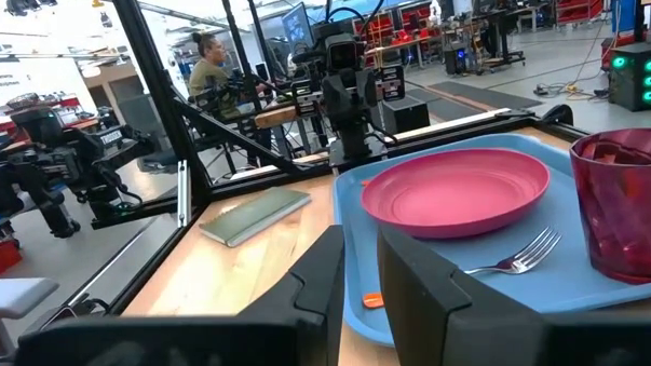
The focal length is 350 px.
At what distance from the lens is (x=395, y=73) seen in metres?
0.600

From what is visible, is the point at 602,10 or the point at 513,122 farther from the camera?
the point at 602,10

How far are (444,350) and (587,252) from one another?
0.352 m

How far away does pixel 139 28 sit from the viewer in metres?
0.697

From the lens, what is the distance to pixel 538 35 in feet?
16.697

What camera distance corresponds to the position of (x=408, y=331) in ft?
0.256

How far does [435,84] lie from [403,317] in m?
5.189

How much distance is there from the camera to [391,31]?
5072mm

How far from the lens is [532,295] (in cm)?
31.8

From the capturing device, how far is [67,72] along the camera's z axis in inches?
156.09

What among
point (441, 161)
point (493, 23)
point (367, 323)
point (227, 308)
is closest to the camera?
point (367, 323)

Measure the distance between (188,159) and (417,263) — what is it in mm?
760

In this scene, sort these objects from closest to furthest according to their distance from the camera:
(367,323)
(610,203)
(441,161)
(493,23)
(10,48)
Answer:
(610,203) → (367,323) → (441,161) → (10,48) → (493,23)

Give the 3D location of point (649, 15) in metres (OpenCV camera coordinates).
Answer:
(2.575, -1.330, 2.703)

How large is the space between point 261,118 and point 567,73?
3.476 meters

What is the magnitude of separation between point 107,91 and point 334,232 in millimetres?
4962

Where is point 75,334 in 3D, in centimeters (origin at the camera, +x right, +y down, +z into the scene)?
(-2.3, 1.4, 3.3)

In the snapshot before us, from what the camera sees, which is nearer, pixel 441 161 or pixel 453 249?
pixel 453 249

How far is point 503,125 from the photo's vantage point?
71.3 cm

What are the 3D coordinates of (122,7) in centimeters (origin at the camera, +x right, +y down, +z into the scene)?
(-39.4, -34.2, 68.4)

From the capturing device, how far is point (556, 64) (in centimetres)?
411.9

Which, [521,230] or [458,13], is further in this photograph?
[458,13]

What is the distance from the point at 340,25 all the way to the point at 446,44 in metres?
5.064
